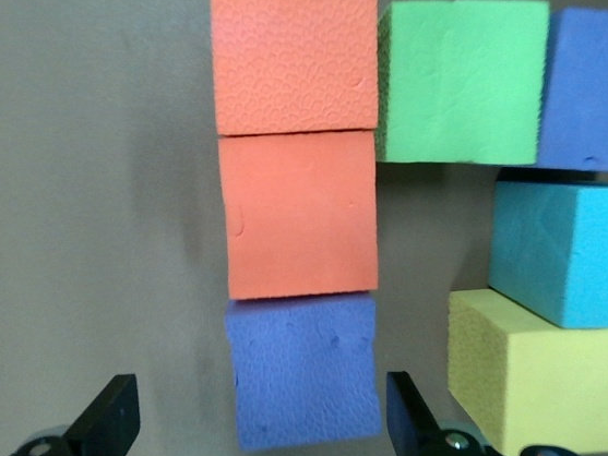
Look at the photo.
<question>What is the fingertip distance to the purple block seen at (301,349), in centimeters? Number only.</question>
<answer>1.9</answer>
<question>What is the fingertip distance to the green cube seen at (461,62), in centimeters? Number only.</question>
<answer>14.1</answer>
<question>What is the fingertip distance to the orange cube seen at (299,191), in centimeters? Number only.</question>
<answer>7.4</answer>
